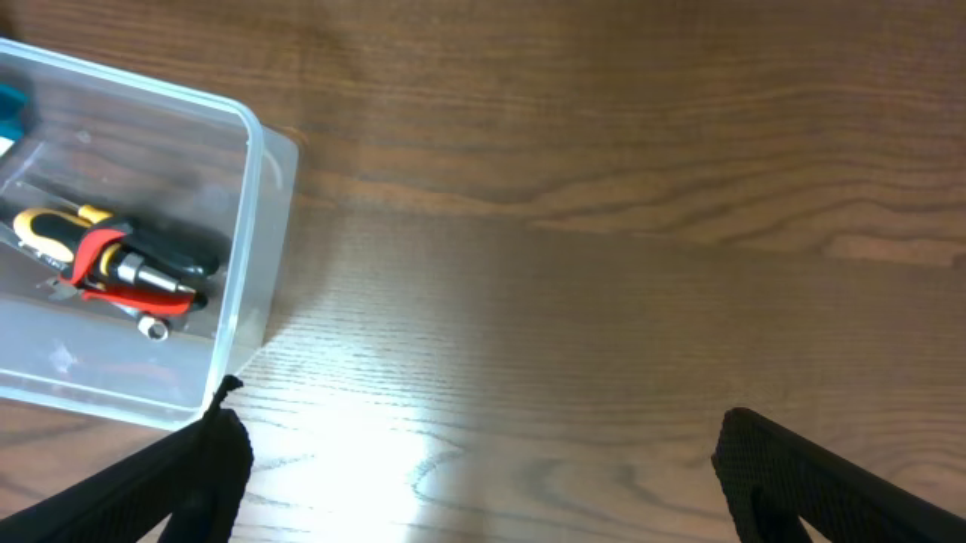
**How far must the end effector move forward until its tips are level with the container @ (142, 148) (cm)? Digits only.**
27.5

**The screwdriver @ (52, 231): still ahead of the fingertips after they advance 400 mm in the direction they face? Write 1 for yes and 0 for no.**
0

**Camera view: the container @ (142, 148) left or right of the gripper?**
left

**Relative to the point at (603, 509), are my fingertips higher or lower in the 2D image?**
higher

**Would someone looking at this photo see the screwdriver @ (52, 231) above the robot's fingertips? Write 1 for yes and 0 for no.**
1

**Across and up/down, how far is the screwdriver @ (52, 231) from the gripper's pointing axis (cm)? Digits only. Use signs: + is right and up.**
[-27.9, -3.7]

